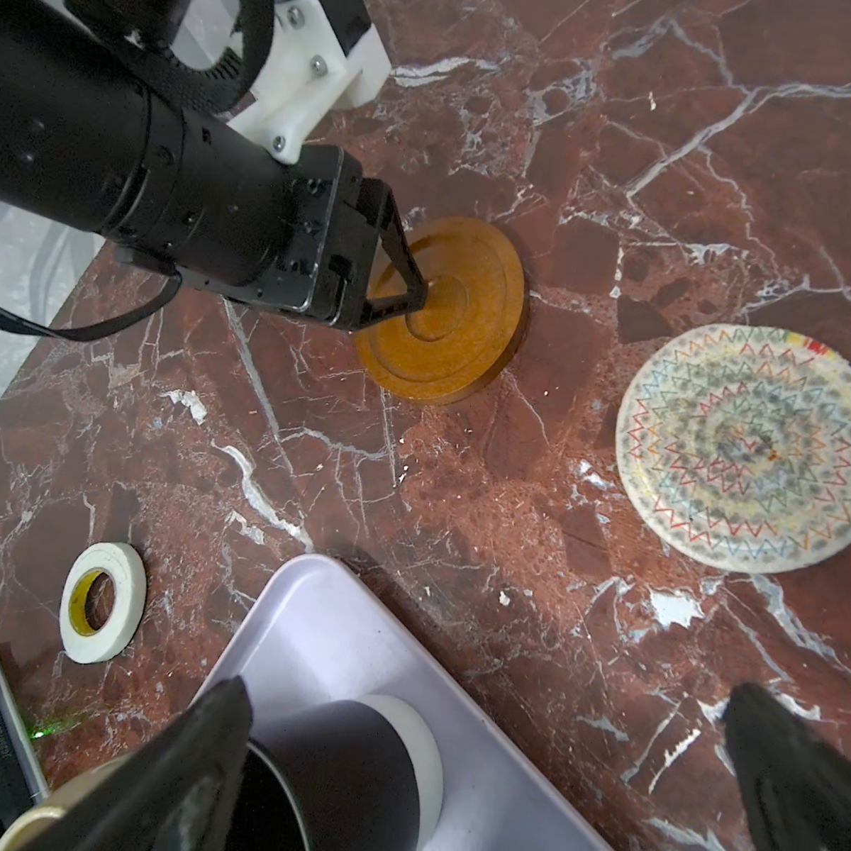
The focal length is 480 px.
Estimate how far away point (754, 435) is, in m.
0.211
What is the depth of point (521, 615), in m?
0.234
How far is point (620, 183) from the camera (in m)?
0.270
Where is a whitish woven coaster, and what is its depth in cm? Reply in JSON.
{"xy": [754, 449], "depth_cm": 20.9}
